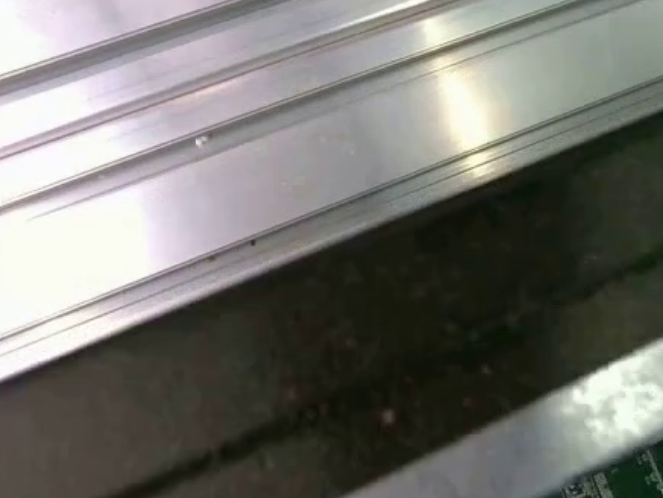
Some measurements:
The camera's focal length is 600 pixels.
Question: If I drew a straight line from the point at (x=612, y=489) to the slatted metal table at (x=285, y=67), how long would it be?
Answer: Around 6.7 in.

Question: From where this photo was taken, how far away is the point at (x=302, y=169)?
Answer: About 7.8 in from the camera.

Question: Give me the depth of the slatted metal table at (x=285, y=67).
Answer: About 7.8 in.

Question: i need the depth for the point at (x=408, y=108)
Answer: Approximately 7.8 in.

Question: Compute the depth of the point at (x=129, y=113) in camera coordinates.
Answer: Looks like 7.8 in.

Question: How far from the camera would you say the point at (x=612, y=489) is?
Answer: Its depth is about 7.2 in.

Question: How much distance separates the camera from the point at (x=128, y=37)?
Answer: Estimated at 7.8 in.

